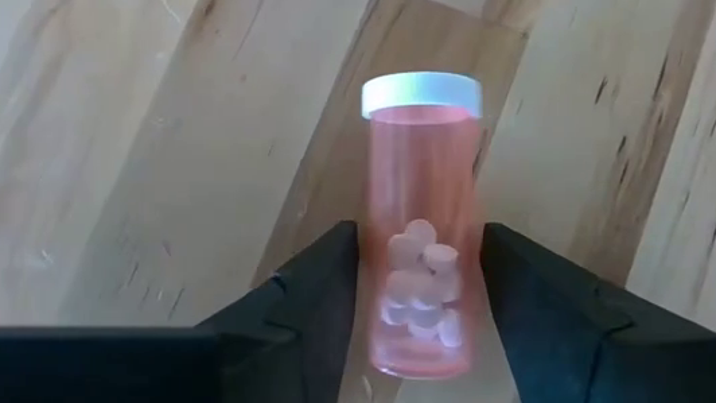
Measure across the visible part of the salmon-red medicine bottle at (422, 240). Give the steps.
Actual span: about 6.2 cm
Opposite edges: (421, 73), (423, 378)
Span in pixels = sqrt((423 - 421)^2 + (378 - 73)^2) = 305 px
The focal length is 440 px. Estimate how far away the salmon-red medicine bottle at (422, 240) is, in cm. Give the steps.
Depth = focal length * actual span / span in pixels = 440 * 6.2 / 305 = 8.9 cm
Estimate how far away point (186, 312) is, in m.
0.105
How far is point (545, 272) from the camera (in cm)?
7.6
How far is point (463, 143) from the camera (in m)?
0.097
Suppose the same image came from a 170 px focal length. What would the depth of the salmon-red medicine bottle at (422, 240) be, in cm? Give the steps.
Depth = focal length * actual span / span in pixels = 170 * 6.2 / 305 = 3.5 cm
